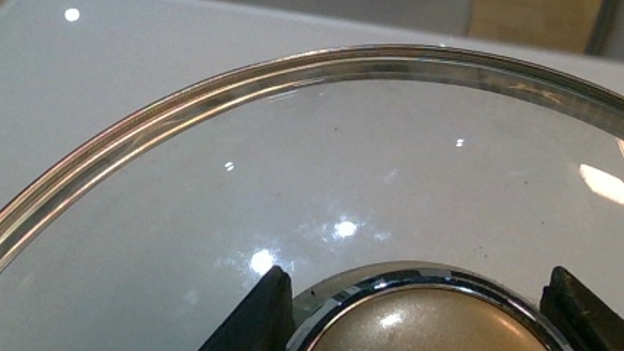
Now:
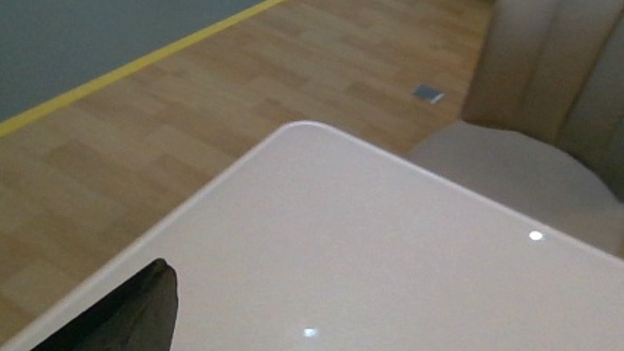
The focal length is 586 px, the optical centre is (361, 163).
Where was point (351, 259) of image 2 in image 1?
[103, 114]
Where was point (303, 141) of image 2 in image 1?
[40, 6]
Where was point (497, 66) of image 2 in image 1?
out of view
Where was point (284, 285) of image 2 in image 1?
[26, 163]
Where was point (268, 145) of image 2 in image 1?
out of view
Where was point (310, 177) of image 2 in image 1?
[51, 42]
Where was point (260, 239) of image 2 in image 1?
out of view
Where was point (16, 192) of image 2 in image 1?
out of view
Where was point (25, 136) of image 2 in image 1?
out of view
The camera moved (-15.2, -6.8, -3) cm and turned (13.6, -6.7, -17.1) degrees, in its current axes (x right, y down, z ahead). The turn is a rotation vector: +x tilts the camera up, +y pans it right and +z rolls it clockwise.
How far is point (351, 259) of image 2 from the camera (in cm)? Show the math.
In image 1: (103, 114)
Lens distortion: small
With the camera's turn undone = (103, 114) rotated by (-13.6, 6.7, 17.1) degrees = (186, 190)
Parallax in x = 186 - 351 = -165 px
Pixels from centre = 186 - 361 = -175 px
Depth = (focal length × move right - pixels from centre × move ahead) / parallax = (586 × (-15.2) - (-175) × (-3)) / (-165) = (-8907.2 - 525) / (-165) = -9432.2 / (-165) = 57.2 cm
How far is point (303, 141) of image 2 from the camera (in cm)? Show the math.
In image 1: (40, 6)
Lens distortion: small
With the camera's turn undone = (40, 6) rotated by (-13.6, 6.7, 17.1) degrees = (170, 82)
Parallax in x = 170 - 303 = -133 px
Pixels from centre = 170 - 361 = -191 px
Depth = (focal length × move right - pixels from centre × move ahead) / parallax = (586 × (-15.2) - (-191) × (-3)) / (-133) = (-8907.2 - 573) / (-133) = -9480.2 / (-133) = 71.3 cm
